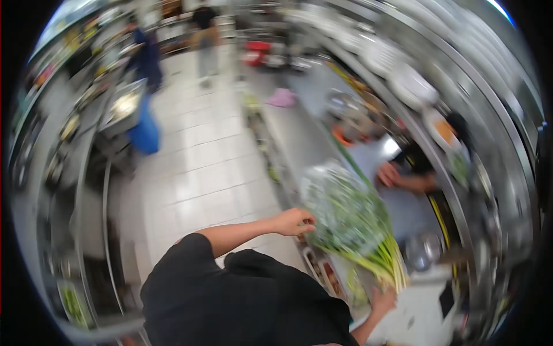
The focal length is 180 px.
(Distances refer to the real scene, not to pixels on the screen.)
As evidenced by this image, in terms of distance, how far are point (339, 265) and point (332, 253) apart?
6.3 cm

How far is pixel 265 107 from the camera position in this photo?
3.567 feet

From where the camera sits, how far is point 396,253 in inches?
22.72

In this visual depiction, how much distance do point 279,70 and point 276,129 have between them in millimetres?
632

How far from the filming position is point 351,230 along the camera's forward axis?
573 millimetres

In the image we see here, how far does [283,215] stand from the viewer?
0.486m

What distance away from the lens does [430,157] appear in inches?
14.85

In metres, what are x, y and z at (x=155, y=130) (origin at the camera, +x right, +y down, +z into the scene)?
(-1.236, -0.362, 1.432)

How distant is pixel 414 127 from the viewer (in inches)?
16.07

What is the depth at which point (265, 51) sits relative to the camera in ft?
4.070

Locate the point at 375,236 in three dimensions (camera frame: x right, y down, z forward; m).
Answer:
(0.362, 0.262, 0.561)

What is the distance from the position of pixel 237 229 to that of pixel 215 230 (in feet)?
0.199

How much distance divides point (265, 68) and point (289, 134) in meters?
0.695

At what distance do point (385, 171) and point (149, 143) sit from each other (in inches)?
79.81

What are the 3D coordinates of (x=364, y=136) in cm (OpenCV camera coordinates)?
(50.0, -17.6, 94.2)

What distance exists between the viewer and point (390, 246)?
579mm

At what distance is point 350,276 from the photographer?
0.562 meters
